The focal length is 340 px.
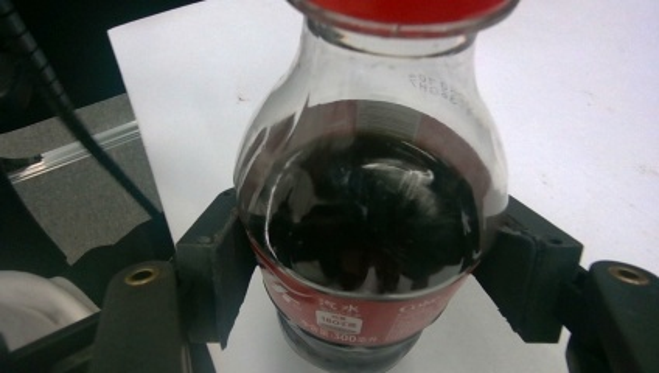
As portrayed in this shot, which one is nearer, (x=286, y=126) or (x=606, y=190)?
(x=286, y=126)

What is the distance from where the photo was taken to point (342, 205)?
0.066 meters

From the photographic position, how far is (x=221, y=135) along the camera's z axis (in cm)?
25.9

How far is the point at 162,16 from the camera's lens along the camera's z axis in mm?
384

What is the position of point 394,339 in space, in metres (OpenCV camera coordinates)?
(0.017, 0.041, 0.089)

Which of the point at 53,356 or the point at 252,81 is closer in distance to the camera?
the point at 53,356

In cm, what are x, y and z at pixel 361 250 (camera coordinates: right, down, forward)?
(0.6, 1.3, 6.7)

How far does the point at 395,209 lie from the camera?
0.065 metres

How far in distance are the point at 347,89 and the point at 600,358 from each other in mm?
67

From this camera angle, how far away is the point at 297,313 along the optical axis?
0.082 metres

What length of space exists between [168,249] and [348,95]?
275 mm

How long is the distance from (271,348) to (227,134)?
0.525ft

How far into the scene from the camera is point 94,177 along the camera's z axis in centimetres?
105.1

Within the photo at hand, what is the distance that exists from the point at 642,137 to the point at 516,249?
9.06 inches

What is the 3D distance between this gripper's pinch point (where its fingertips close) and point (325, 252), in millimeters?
46

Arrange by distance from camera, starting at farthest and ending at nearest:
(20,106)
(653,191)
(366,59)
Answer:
(20,106) → (653,191) → (366,59)

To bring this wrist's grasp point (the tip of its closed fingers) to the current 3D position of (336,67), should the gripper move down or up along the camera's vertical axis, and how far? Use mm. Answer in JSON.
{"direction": "up", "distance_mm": 27}

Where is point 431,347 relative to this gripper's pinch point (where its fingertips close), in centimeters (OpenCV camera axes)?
(4.0, 7.0, 4.8)

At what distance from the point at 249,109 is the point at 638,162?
0.273m

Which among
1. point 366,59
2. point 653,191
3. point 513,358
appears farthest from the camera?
point 653,191

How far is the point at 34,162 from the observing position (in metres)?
1.110

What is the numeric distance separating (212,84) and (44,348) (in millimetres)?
273

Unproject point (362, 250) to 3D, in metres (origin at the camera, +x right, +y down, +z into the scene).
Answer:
(0.007, 0.013, 0.067)

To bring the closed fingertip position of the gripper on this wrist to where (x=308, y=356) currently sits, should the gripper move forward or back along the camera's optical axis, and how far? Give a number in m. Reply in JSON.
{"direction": "forward", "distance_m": 0.035}

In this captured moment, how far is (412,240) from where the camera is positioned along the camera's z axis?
0.219 ft

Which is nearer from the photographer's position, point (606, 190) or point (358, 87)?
point (358, 87)

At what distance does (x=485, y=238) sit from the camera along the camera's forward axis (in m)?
0.077
